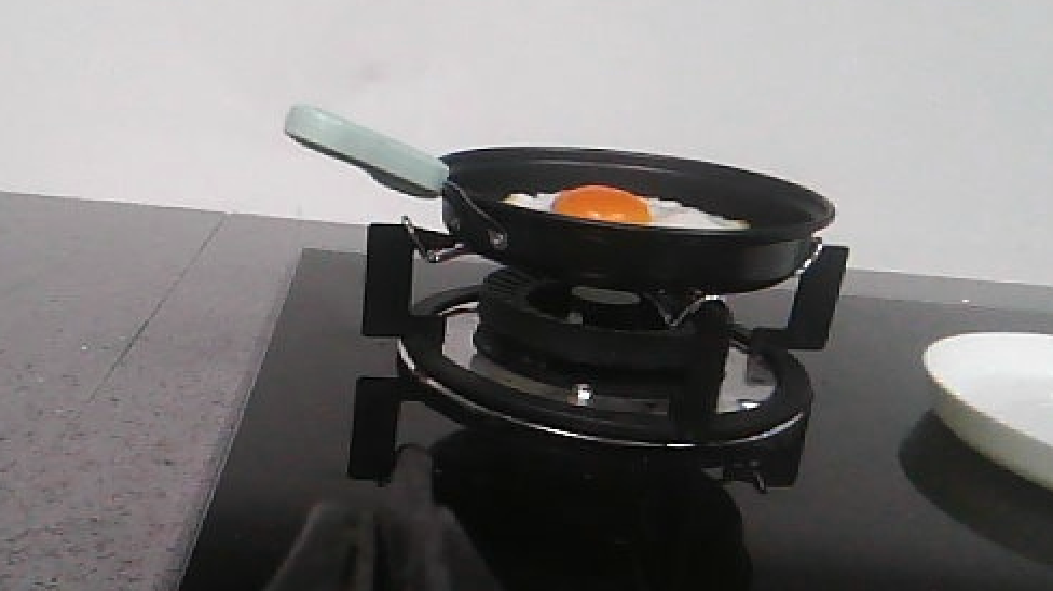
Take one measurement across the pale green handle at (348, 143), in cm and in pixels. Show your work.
Real size: about 6.2 cm
Edges: (286, 116), (444, 186)
Size in the image = sqrt((444 - 286)^2 + (186 - 116)^2) = 173 px
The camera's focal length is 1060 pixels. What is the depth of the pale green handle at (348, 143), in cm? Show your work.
Depth = focal length * real size / size in the image = 1060 * 6.2 / 173 = 38.0 cm
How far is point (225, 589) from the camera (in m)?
0.290
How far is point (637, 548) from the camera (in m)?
0.327
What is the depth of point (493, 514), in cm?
34.1
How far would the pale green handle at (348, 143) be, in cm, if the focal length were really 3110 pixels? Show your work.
Depth = focal length * real size / size in the image = 3110 * 6.2 / 173 = 111.5 cm
